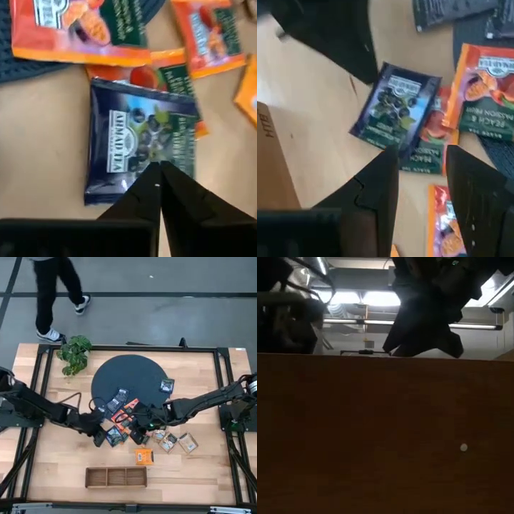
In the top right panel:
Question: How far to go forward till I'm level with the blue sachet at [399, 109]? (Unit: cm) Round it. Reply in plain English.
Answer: The approach depth from the fingertips to the blue sachet at [399, 109] is about 11 cm.

